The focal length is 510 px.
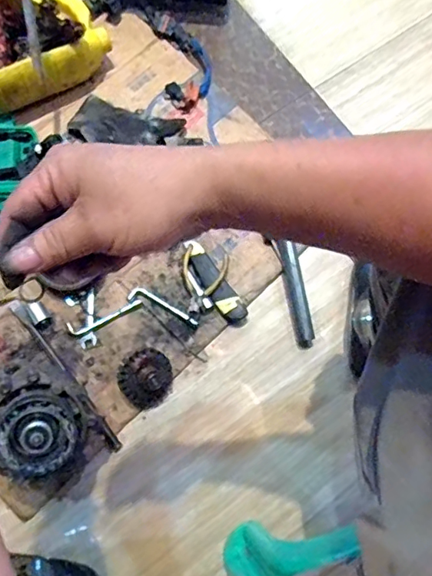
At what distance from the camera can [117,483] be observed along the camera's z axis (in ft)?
2.479

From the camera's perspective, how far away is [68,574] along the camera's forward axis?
0.677m

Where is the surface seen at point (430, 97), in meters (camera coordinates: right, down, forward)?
(0.396, -0.350, 0.942)

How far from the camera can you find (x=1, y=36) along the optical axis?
81.2cm

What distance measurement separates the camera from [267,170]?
27.7cm

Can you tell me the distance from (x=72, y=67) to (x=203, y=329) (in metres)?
0.478

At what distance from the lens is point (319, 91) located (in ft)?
3.125

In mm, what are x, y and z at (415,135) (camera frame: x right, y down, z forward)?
(110, -84, 282)

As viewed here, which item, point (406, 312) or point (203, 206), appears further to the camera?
point (406, 312)

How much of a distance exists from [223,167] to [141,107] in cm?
67.9

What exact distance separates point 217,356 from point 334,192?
1.802ft

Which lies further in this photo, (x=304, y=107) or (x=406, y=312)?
(x=304, y=107)

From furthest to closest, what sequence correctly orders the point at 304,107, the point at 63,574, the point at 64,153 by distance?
the point at 304,107, the point at 63,574, the point at 64,153

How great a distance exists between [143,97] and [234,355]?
47.6 cm

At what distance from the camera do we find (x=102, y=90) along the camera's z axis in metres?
0.897

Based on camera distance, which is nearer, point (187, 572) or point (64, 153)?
point (64, 153)

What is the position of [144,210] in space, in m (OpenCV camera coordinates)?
(-0.038, -0.041, 0.270)

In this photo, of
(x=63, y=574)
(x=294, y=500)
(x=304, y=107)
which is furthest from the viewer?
(x=304, y=107)

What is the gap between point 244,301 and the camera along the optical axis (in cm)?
81.1

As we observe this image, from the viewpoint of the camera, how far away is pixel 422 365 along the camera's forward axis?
408 millimetres

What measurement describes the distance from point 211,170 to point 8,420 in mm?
442

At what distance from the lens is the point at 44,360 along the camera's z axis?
79.2cm

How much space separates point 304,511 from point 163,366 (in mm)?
296
